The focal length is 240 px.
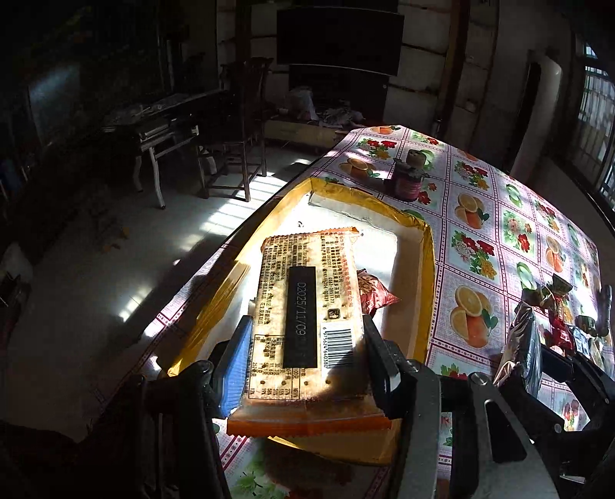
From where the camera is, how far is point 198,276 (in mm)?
258

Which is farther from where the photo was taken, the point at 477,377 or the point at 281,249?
the point at 281,249

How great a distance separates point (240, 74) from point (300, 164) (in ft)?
3.402

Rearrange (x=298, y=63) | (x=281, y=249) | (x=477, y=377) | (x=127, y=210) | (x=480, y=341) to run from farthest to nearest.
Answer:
(x=298, y=63), (x=127, y=210), (x=480, y=341), (x=281, y=249), (x=477, y=377)

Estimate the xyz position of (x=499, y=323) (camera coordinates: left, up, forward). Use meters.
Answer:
(-0.261, -0.087, 0.230)

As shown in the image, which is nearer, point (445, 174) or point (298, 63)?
point (445, 174)

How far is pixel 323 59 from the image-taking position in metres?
1.736

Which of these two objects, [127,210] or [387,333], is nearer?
[387,333]

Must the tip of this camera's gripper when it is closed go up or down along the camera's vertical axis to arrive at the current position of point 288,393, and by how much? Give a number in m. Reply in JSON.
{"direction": "down", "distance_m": 0.021}

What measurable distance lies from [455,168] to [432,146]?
9.5 cm

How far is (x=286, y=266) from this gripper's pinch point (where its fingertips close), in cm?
3.3

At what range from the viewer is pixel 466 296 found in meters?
0.261

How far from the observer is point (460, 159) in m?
0.458

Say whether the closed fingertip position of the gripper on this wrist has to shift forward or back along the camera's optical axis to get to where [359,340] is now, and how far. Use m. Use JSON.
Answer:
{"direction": "back", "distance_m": 0.029}

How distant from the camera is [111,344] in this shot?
2.853ft

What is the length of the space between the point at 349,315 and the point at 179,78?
140.39 inches

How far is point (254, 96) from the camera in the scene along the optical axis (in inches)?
47.78

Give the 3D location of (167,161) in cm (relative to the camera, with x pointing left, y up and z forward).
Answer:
(152.6, 106.8, 210.6)

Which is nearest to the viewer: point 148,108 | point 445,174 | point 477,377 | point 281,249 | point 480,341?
point 477,377

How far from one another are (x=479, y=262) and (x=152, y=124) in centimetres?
163.1

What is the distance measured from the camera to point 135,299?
42.02 inches

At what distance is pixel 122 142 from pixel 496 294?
6.402ft

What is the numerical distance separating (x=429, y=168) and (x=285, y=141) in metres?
2.038

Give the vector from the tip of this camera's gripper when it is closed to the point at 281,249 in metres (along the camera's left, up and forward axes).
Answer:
(0.015, 0.040, 0.015)

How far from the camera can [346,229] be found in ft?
0.502

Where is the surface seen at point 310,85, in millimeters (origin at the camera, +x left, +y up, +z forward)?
(-41, 1857, 2026)

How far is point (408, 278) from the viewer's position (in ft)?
0.902
